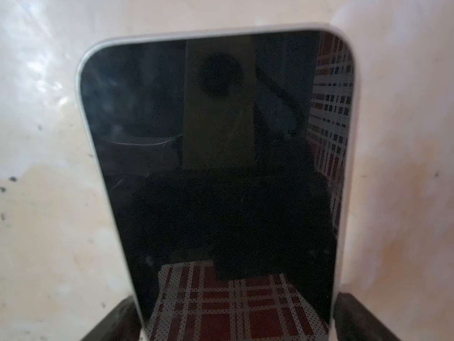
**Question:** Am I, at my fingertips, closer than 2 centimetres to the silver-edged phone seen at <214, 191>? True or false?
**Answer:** False.

